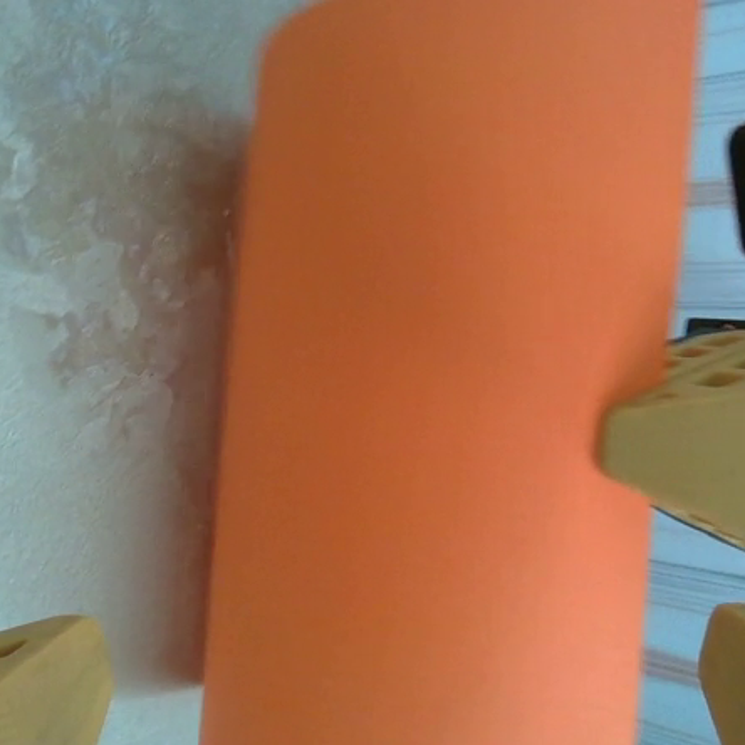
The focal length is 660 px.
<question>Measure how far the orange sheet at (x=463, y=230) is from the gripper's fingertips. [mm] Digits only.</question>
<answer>83</answer>
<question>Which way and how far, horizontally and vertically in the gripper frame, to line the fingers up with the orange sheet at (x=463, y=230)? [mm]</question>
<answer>right 14, then up 43</answer>
